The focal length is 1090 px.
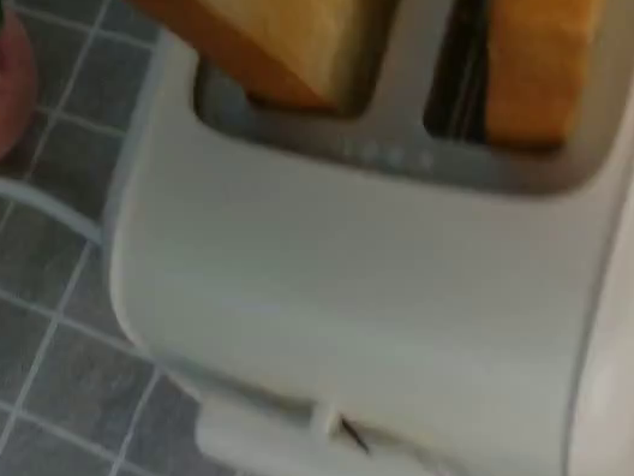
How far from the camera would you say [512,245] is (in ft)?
0.708

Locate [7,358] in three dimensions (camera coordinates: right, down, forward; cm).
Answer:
(-12.6, 4.9, 43.3)

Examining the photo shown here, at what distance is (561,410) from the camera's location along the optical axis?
210mm

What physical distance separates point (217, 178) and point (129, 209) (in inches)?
0.87

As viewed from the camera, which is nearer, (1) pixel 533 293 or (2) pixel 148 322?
(1) pixel 533 293

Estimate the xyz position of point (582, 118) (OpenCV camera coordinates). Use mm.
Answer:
(52, -23, 220)

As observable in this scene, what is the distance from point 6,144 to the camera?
1.455 feet

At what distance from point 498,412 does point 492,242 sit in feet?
0.110

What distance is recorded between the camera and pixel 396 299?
0.222 m

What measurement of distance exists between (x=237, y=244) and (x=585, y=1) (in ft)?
0.277

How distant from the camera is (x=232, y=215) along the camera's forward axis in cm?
23.7

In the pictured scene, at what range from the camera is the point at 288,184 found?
235mm

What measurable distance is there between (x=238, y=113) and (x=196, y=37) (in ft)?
0.104

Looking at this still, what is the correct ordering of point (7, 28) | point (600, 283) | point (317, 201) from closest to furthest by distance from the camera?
point (600, 283)
point (317, 201)
point (7, 28)

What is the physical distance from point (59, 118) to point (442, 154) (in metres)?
0.278

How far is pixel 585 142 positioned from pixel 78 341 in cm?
26.2

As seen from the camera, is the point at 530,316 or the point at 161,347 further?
the point at 161,347

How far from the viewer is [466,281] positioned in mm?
217

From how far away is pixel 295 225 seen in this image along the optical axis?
0.232 m

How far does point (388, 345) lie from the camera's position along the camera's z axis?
8.75 inches

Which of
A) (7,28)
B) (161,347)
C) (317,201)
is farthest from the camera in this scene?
(7,28)

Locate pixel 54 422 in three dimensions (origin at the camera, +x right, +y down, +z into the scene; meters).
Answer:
(-0.103, 0.072, 0.419)
